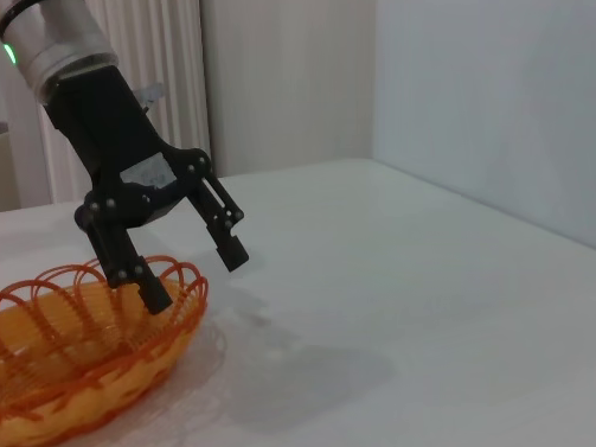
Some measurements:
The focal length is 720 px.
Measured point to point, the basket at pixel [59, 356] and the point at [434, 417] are 22.2 cm apart.
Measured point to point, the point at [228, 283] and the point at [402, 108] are 34.6 cm apart.
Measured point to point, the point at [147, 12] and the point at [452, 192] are 106.5 cm apart.
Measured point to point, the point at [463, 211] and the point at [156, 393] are 37.5 cm apart.
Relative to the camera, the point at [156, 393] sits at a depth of 40.1 cm.
